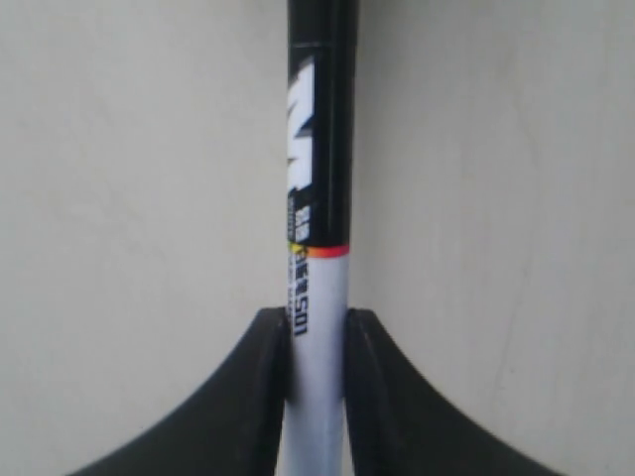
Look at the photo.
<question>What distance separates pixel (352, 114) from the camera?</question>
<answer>~10.2 centimetres</answer>
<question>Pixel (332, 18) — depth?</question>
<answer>~9.4 centimetres</answer>
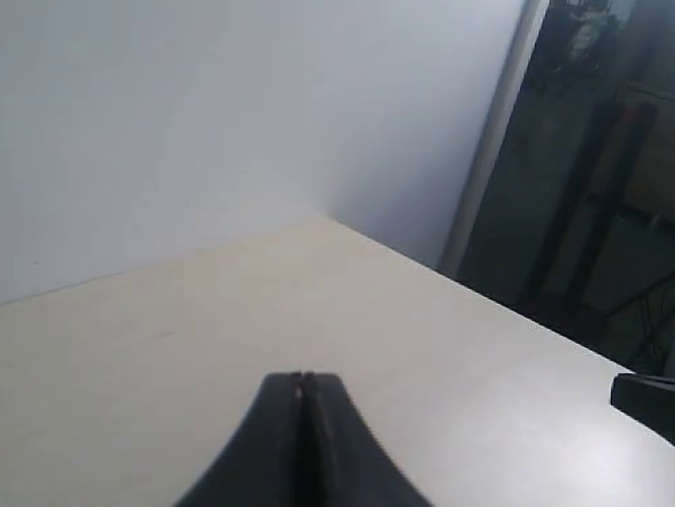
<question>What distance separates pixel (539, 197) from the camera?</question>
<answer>~231.6 centimetres</answer>
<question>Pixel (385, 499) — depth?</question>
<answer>~7.8 centimetres</answer>
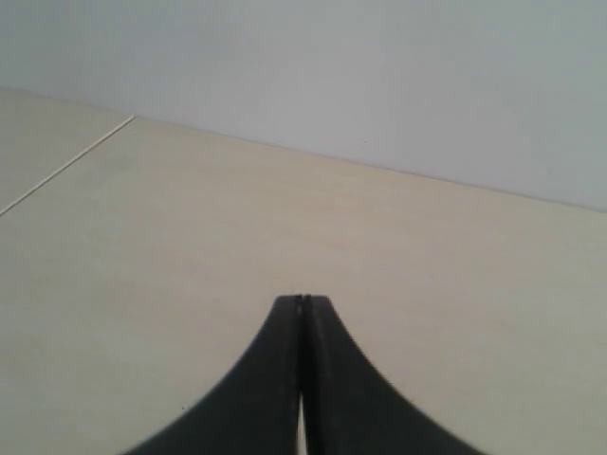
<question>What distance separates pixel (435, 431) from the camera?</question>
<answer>~6.4 centimetres</answer>
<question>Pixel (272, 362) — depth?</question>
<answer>~8.3 centimetres</answer>
